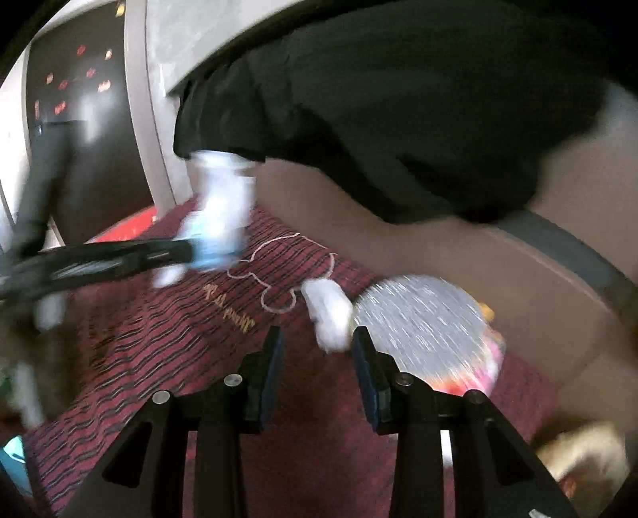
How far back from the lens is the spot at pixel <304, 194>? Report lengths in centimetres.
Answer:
29.5 centimetres.
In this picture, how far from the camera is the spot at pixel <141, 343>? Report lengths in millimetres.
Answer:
195 millimetres.
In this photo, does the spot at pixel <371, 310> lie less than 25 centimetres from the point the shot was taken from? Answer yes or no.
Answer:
Yes.
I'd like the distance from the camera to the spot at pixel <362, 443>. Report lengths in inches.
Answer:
5.3 inches.
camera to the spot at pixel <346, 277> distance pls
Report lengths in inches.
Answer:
10.2 inches.
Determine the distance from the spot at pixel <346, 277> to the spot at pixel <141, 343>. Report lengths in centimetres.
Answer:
23.1 centimetres.
